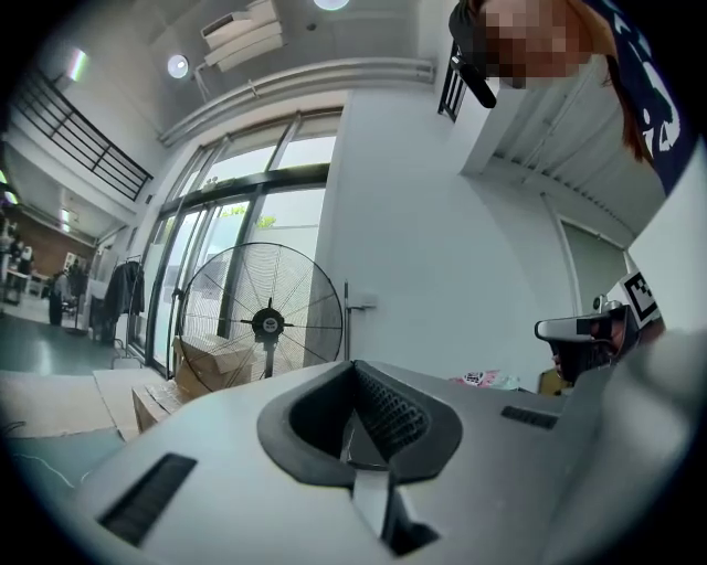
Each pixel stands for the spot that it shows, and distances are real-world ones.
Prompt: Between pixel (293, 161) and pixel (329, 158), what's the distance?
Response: 1.7 feet or so.

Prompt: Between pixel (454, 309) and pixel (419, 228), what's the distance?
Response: 2.0 feet or so.

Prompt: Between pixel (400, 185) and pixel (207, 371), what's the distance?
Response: 6.4 feet or so.

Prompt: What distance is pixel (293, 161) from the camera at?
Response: About 6.2 feet from the camera.

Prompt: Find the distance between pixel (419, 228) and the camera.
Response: Maybe 3.7 feet.

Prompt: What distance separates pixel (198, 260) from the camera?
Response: That's 5.4 feet.

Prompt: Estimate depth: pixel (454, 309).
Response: 3.2 feet or so.

